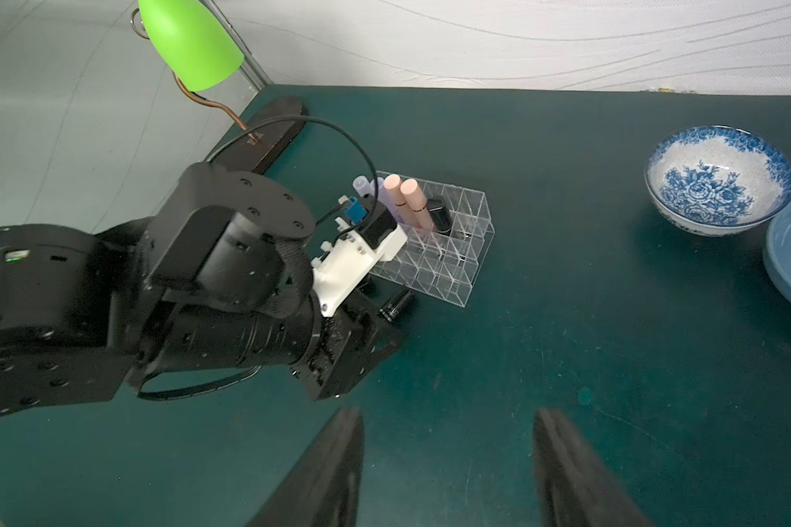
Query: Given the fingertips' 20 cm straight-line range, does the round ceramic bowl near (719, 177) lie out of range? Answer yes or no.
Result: Yes.
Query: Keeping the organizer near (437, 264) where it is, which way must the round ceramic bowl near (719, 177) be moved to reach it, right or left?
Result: Left.
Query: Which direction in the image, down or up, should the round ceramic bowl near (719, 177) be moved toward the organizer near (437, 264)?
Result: Down.
